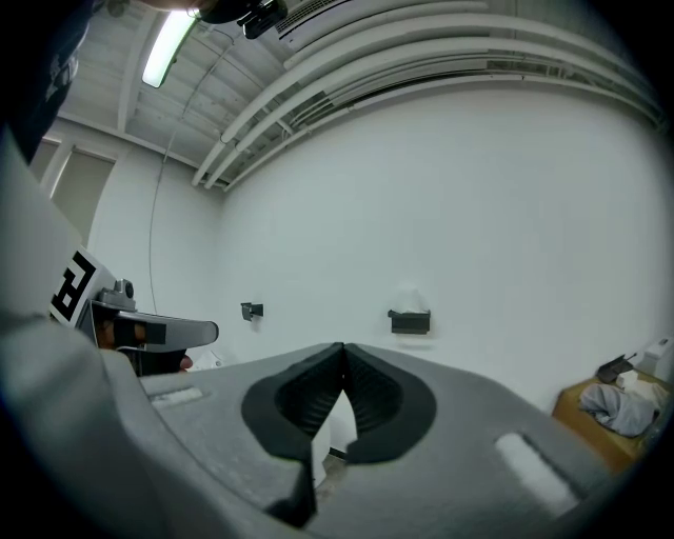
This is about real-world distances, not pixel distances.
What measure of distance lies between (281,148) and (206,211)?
1.401 metres

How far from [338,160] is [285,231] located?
639mm

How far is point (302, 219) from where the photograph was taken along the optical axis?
1.074 metres

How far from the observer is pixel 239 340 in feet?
4.396

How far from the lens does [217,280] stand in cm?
172.5

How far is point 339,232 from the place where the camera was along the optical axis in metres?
0.912

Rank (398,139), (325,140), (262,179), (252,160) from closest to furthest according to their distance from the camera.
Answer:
1. (398,139)
2. (325,140)
3. (262,179)
4. (252,160)

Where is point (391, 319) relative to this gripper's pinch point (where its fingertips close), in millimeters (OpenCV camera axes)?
(251, 192, 591)

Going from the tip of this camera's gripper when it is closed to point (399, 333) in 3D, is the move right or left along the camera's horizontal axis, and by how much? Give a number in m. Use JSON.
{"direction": "right", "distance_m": 0.280}

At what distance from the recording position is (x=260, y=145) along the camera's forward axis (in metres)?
1.675

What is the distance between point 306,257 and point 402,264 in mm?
586

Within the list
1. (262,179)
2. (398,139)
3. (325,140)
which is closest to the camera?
(398,139)

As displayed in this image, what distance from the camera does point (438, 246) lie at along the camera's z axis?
649mm

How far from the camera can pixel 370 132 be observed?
2.950 feet

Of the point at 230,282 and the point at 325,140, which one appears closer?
the point at 325,140

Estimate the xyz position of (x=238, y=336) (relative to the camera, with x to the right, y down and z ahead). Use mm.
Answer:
(-993, 691, 1354)

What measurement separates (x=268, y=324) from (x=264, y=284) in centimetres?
31.6

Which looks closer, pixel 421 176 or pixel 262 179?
pixel 421 176

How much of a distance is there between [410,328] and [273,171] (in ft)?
5.717

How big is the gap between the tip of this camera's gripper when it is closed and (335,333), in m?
0.807

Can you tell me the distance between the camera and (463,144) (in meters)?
0.602

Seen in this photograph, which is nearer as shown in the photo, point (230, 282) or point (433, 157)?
point (433, 157)

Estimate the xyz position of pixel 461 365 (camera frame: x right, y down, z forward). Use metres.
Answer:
(0.546, 0.440, 0.533)

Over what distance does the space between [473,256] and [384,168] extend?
0.661 metres

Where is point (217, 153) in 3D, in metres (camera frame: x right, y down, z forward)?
(-1.285, -1.207, 1.227)

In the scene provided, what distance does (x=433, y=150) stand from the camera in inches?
27.08

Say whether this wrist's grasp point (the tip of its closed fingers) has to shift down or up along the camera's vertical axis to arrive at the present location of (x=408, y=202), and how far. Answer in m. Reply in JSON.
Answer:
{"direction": "up", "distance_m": 0.378}
